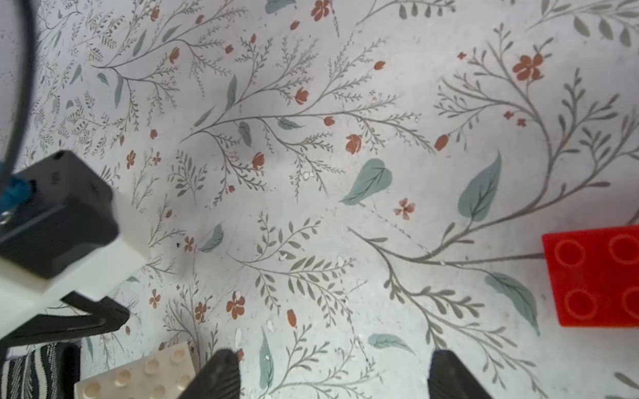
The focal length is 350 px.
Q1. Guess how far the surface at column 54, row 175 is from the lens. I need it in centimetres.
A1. 14.5

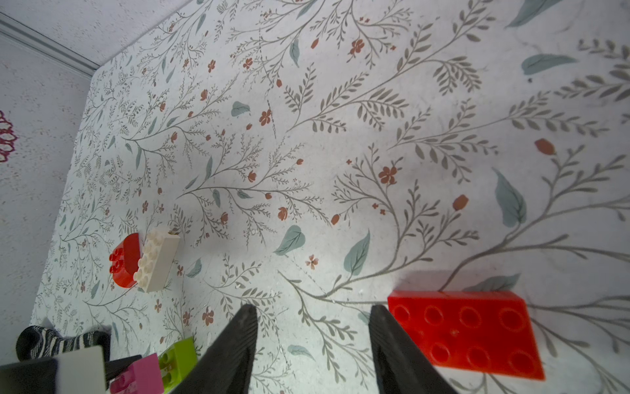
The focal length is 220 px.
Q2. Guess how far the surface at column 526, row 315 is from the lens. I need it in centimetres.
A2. 10.1

